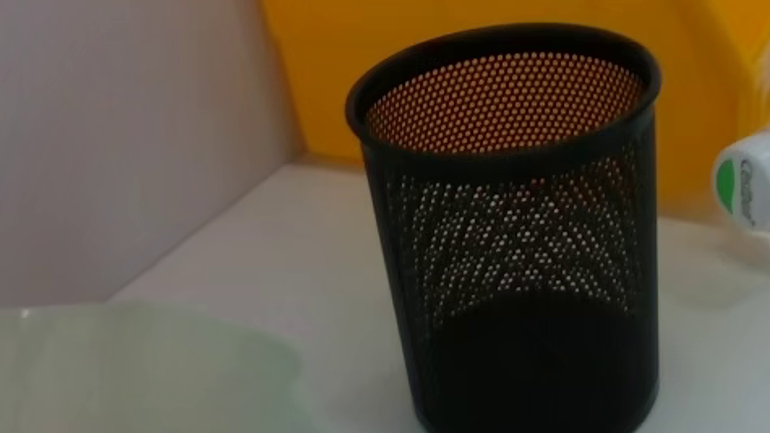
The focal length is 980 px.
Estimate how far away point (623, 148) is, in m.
0.243
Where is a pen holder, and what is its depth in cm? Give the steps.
Location: (511, 244)
Endpoints: (381, 247), (655, 247)
Size in pixels = 655 - 381 = 274 px
Actual size: about 7.6 cm
Depth = focal length * actual size / size in pixels = 980 * 7.6 / 274 = 27.2 cm
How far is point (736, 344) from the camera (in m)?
0.329
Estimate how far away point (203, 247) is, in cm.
41.4
